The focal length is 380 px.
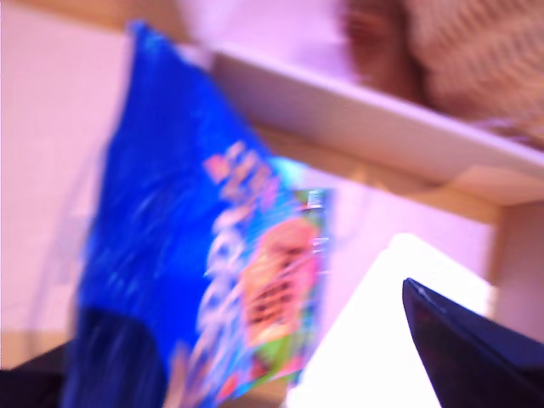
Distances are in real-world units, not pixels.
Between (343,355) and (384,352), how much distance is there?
0.025 meters

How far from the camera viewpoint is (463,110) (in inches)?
8.30

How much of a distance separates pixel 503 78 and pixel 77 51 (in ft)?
0.707

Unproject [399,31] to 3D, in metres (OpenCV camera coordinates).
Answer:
(0.079, -0.115, 0.252)

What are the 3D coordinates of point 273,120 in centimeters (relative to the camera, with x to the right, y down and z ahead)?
(-0.2, -4.7, 20.2)

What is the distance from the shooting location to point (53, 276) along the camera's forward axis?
192 millimetres

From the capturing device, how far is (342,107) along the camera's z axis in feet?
0.557

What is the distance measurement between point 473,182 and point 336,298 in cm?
10.4

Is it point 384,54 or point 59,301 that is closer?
point 59,301

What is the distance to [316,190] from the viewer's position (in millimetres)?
226

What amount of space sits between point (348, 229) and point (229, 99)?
101 mm

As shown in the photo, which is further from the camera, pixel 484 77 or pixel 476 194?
pixel 476 194

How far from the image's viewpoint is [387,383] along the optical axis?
21.9 centimetres

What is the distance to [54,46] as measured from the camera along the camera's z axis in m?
0.207

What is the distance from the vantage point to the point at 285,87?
0.163 metres

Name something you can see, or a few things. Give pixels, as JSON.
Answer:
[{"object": "blue packet", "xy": [191, 256]}]

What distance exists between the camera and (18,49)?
0.667 feet
